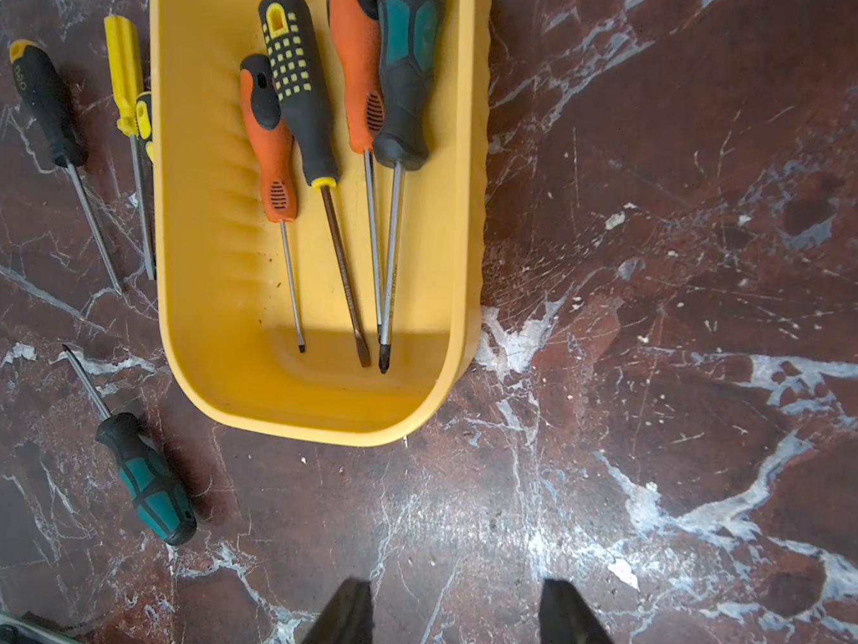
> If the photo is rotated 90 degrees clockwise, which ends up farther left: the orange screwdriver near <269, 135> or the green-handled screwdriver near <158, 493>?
The green-handled screwdriver.
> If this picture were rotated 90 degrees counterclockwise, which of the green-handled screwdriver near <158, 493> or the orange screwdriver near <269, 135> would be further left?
The orange screwdriver.
